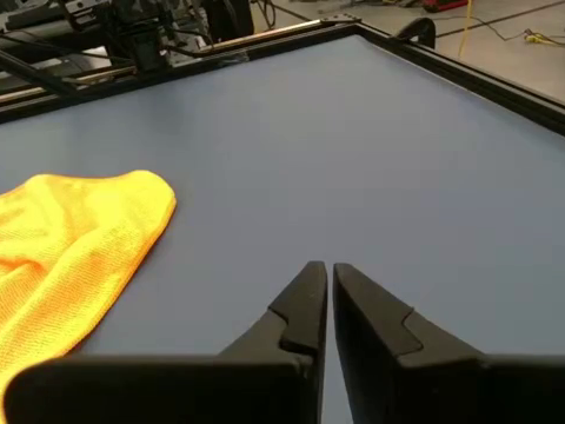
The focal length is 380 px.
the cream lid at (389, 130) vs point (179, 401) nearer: not in view
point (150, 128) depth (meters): 0.537
